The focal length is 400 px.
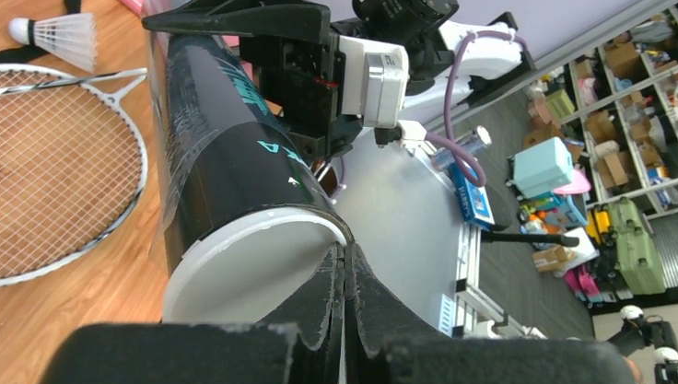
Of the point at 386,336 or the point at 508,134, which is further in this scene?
the point at 508,134

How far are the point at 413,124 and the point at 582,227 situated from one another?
410.9 cm

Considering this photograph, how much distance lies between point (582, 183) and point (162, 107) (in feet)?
14.024

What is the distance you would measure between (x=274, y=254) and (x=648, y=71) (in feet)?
18.583

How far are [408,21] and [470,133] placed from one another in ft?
2.105

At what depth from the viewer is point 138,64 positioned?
1.734 feet

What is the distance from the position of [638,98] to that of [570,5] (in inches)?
189.82

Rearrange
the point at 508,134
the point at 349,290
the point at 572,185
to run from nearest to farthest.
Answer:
the point at 349,290 < the point at 572,185 < the point at 508,134

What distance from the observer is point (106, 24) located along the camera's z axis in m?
0.517

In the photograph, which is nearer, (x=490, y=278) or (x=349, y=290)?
(x=349, y=290)

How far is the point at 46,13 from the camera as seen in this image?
47.0 cm

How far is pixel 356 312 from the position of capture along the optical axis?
0.269 feet

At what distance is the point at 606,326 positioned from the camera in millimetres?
3649

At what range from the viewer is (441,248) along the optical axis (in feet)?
2.823

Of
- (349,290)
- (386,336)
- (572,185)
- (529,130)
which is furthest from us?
(529,130)

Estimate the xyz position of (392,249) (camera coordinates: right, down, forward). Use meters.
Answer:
(0.102, 0.108, 0.746)

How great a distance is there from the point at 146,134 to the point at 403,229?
1.615 ft

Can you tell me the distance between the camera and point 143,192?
0.472m

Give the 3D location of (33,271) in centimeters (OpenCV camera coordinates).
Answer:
(-28.4, 7.4, 37.1)

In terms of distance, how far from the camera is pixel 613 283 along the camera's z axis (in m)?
3.640

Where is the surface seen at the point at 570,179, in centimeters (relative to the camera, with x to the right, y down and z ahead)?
(199.6, -11.1, 337.0)

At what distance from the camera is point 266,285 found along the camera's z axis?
5.18 inches

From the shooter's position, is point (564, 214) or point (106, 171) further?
point (564, 214)
